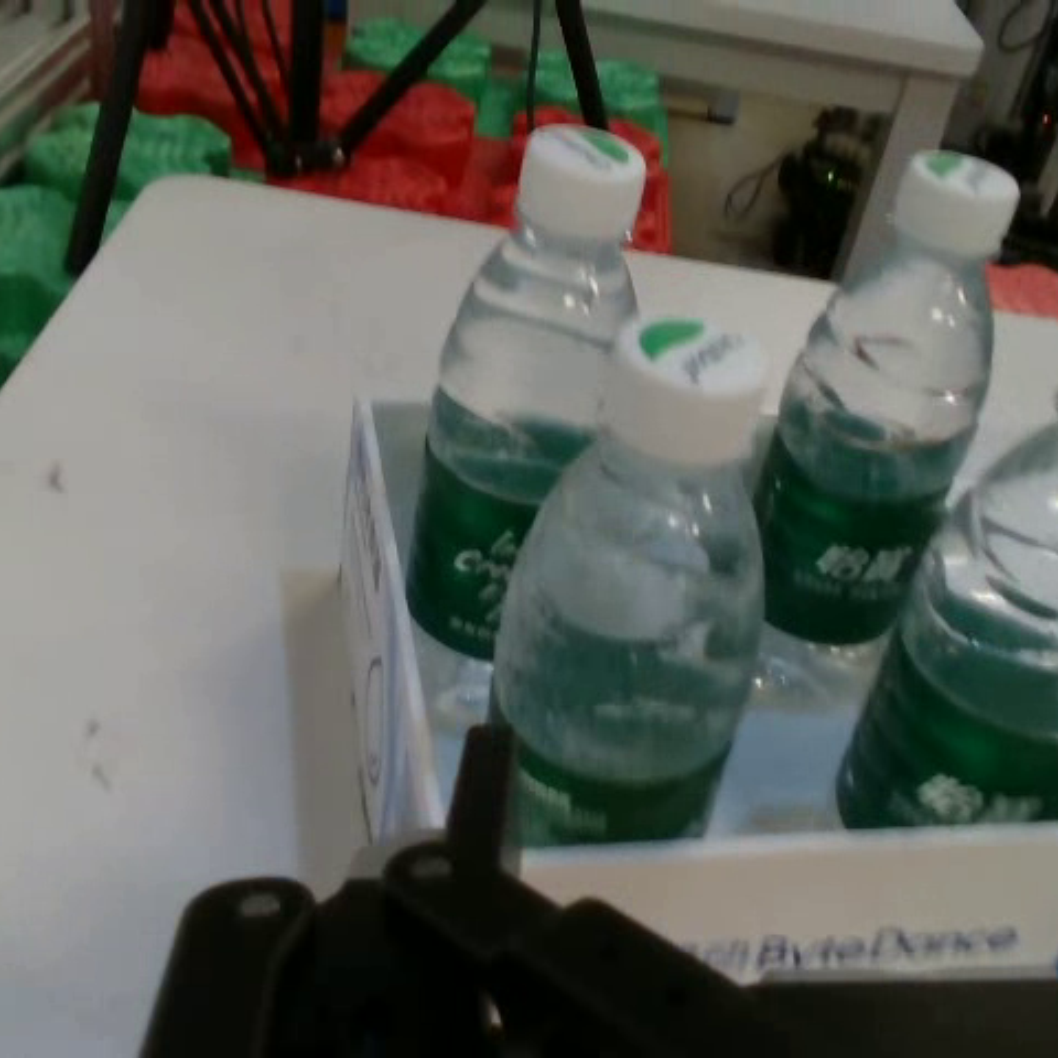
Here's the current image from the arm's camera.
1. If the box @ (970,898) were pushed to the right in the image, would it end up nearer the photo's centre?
no
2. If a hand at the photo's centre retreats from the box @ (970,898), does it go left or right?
left
